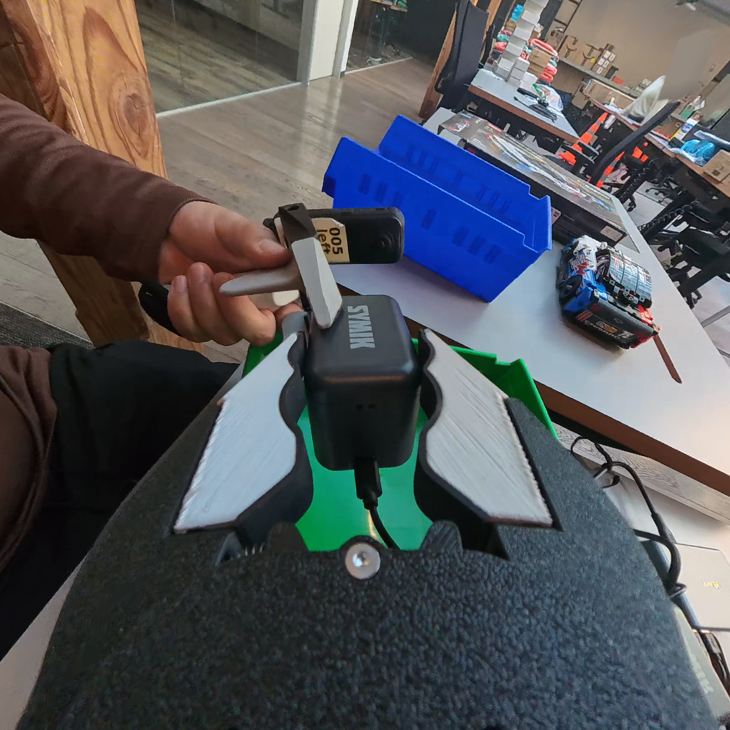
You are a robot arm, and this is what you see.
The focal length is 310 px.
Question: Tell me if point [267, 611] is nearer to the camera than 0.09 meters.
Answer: yes

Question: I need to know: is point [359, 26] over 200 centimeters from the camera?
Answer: yes

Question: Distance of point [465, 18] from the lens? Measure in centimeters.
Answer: 201.6

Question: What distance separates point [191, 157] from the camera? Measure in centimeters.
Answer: 184.3

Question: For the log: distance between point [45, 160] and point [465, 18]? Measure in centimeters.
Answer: 292.6

